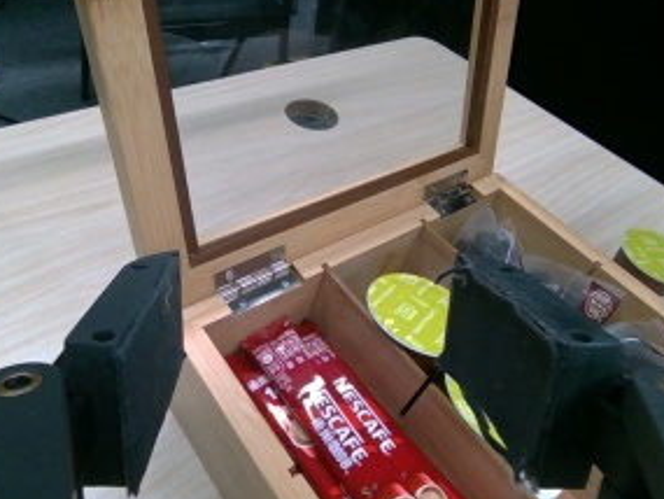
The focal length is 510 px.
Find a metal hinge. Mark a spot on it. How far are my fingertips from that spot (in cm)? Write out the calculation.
Where the fingertips would meet: at (318, 299), depth ≈ 11.4 cm
Metal hinge: at (262, 276), depth ≈ 23.1 cm
Forward = object depth − fingertip depth = 23.1 − 11.4 = 11.7 cm
Right of the fingertips ≈ -1.5 cm
Down from the fingertips ≈ -0.3 cm
Straight-line distance = √(forward² + right² + down²) = √(11.7² + (-1.5)² + (-0.3)²) = 11.8 cm
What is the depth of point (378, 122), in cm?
25.8
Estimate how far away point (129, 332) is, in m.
0.075
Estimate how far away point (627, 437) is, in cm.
6.5
